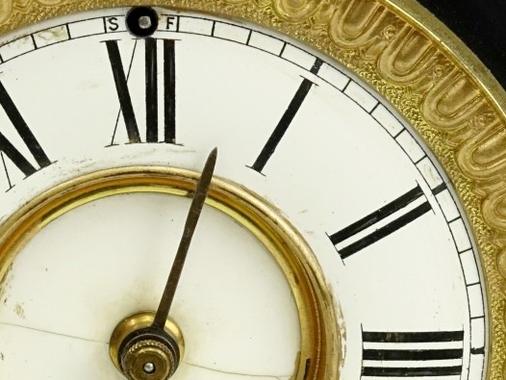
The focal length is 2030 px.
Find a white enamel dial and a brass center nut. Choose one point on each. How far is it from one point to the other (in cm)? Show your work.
White enamel dial: pixel (119, 274), depth ≈ 39.3 cm
Brass center nut: pixel (146, 349), depth ≈ 37.9 cm
Offset across the image ≈ 1.5 cm
Depth offset = 39.3 − 37.9 = 1.4 cm
Straight-line distance = √(offset across the image² + depth offset²) = √(1.5² + 1.4²) = 2.1 cm
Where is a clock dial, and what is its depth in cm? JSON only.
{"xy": [49, 287], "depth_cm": 39.4}
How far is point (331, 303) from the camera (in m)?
0.390
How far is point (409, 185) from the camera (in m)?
0.384
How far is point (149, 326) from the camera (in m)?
0.386
